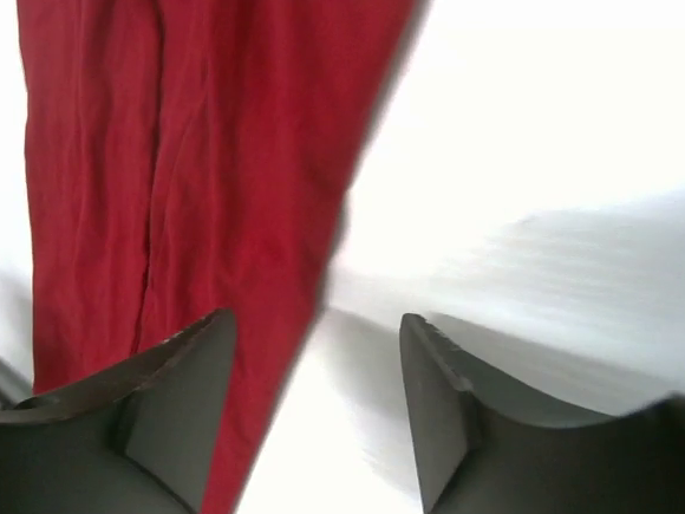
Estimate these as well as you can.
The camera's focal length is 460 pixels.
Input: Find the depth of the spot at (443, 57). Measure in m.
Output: 0.14
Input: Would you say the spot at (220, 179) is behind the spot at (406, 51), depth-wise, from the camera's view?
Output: Yes.
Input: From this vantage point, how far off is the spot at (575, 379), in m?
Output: 0.14
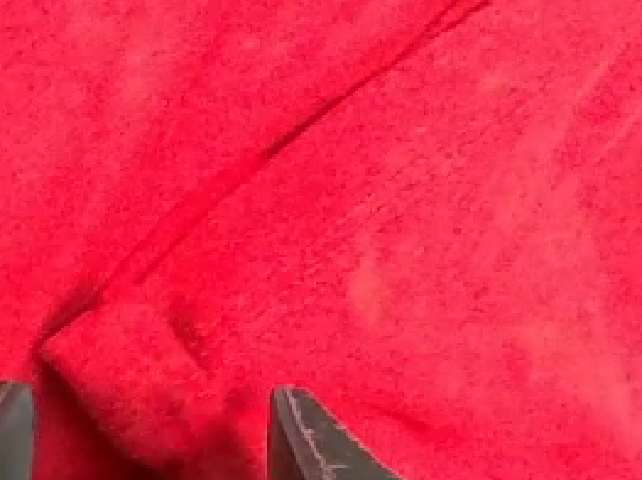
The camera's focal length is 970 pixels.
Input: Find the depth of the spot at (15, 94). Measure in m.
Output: 0.16
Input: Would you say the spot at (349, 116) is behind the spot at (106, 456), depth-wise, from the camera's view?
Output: Yes.
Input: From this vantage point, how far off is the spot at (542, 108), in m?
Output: 0.22
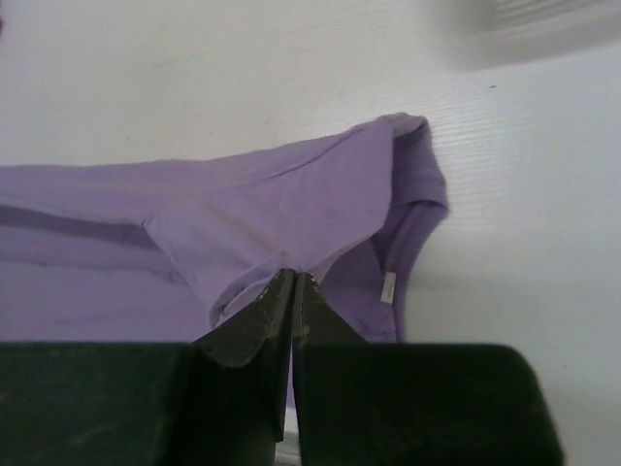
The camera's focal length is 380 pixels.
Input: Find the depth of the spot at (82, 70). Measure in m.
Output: 0.48
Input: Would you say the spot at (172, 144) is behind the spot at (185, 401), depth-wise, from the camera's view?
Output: Yes.
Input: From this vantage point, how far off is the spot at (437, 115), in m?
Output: 0.32
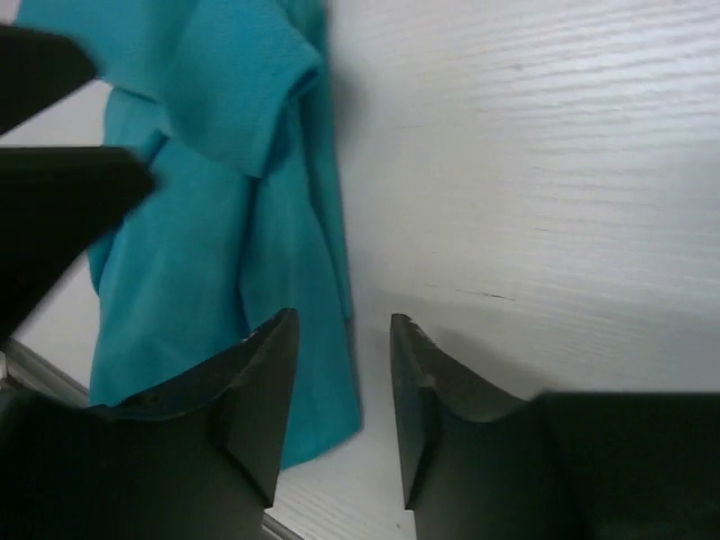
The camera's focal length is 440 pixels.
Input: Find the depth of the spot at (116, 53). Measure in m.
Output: 0.22
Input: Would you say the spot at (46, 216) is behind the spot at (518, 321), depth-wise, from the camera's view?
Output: No.
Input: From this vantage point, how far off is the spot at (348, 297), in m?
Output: 0.20
